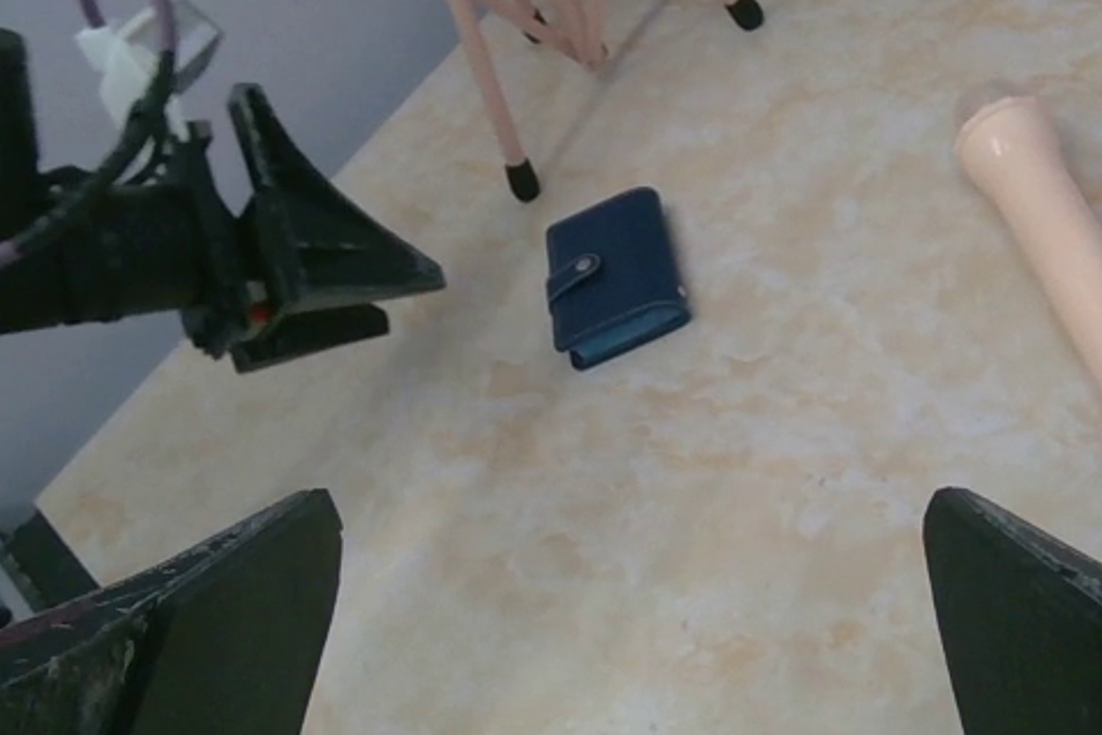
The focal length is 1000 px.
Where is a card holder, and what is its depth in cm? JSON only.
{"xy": [619, 307], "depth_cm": 54.5}
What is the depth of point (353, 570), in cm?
54.3
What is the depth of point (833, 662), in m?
0.400
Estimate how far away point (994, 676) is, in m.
0.121
